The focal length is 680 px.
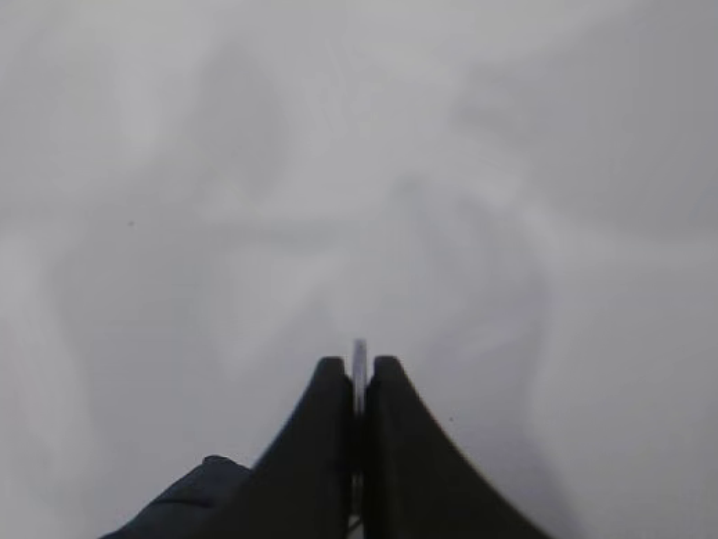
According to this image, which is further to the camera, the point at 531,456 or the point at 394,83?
the point at 394,83

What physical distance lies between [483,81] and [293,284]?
4.81 inches

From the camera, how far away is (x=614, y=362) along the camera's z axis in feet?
0.784

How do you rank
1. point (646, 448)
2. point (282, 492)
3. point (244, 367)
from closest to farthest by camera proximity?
point (282, 492) < point (646, 448) < point (244, 367)

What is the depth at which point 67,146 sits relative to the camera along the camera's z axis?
1.317ft

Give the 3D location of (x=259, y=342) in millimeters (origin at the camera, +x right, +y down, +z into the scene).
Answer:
(-45, 33, 306)

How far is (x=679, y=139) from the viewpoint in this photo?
0.250 meters

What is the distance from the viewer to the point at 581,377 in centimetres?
24.2

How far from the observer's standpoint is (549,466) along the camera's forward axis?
23.9 cm

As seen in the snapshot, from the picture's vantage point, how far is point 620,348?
23.9cm

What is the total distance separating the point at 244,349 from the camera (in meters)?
0.308

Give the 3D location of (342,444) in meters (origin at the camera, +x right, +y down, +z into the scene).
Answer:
(-0.002, 0.023, 0.091)

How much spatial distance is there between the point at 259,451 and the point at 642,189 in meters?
0.186

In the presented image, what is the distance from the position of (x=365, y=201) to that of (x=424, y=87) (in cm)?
5.8

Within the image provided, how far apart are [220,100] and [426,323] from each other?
0.171 metres

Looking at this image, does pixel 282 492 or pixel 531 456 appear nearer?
pixel 282 492

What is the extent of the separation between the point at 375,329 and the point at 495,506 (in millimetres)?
207

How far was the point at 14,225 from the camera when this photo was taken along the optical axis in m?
0.402

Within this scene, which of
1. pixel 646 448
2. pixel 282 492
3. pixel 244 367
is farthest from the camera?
pixel 244 367

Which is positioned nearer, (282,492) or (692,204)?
(282,492)

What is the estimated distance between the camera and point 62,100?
16.33 inches

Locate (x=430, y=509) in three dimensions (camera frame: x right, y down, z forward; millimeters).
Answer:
(8, 26, 75)

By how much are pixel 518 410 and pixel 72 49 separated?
0.349 m
